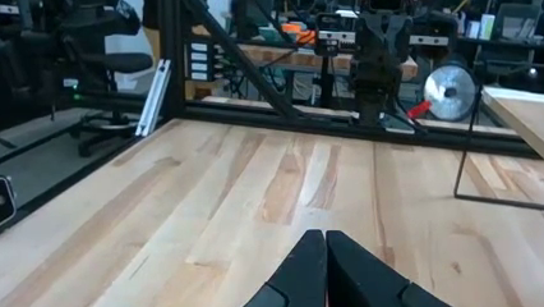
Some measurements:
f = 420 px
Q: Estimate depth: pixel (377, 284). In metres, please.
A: 0.072 m.
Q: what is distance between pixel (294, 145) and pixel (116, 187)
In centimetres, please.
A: 29.4 cm.
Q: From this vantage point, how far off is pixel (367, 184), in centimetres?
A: 56.9 cm.
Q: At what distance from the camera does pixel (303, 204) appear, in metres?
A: 0.507 m.
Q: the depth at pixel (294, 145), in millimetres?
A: 697 mm.
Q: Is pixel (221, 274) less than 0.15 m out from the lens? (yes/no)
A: No.
